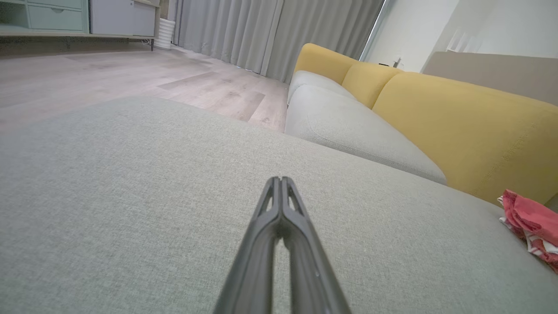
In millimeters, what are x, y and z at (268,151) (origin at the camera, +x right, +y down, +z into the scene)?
(-17, -25, 351)

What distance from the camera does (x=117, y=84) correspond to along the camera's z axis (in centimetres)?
134.7

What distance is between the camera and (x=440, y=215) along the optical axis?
1.104 ft

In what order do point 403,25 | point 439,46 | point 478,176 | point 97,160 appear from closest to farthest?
1. point 97,160
2. point 478,176
3. point 439,46
4. point 403,25

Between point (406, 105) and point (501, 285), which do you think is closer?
point (501, 285)

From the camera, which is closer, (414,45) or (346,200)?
(346,200)

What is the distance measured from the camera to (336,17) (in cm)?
308.1

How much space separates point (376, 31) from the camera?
2943 mm

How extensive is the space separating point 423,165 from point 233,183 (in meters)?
0.74

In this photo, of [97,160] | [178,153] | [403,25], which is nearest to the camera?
[97,160]

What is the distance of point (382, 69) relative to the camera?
173.6 centimetres

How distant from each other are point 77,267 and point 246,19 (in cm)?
379.7

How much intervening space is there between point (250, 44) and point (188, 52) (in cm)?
94.5

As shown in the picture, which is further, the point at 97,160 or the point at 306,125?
the point at 306,125

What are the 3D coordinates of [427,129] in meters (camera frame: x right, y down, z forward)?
(0.707, -0.177, 0.995)

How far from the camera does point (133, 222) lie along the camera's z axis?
17.3cm

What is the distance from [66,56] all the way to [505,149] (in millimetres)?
2591

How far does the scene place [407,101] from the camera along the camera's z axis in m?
1.24

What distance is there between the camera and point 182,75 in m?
1.99

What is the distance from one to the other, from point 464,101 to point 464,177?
33.7 centimetres

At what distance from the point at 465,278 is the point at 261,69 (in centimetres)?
367.9

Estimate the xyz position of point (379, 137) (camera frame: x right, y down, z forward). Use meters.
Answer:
(0.377, -0.108, 0.789)

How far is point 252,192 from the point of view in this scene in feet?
0.81
